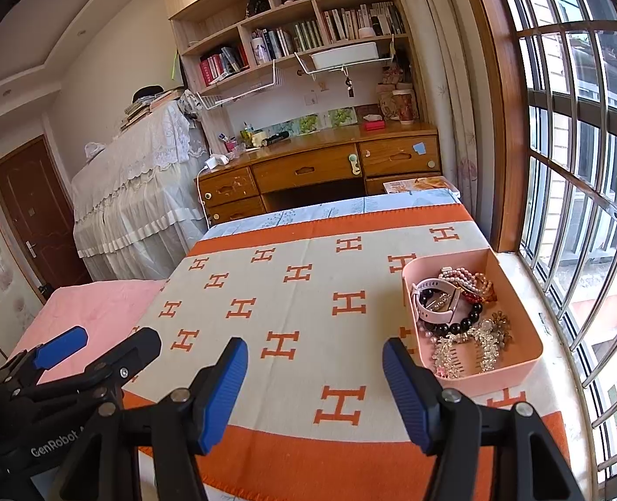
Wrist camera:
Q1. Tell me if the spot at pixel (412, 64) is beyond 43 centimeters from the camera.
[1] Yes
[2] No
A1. [1]

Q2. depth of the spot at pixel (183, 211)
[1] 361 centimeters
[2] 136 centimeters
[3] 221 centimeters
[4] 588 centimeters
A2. [2]

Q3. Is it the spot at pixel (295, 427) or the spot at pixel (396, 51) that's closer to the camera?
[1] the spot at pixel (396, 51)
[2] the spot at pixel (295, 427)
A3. [2]

